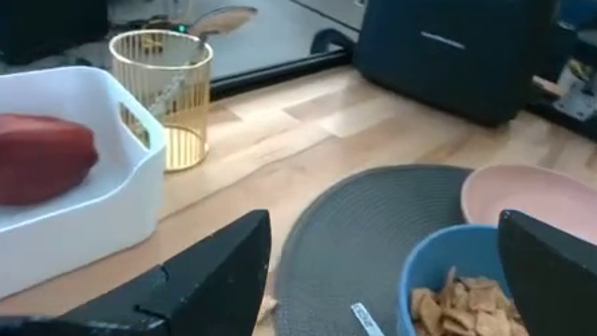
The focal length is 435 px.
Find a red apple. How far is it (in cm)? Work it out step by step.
Location: (29, 156)
Opposite edges: (32, 115), (32, 203)
Size in the image = 203 - 115 = 88 px
Actual size ≈ 6.2 cm
Depth = focal length * actual size / size in the image = 435 * 6.2 / 88 = 30.6 cm
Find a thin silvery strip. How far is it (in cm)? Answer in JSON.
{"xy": [370, 330], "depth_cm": 29.2}
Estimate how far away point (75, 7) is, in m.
2.140
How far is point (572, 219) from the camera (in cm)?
43.8
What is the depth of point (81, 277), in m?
0.283
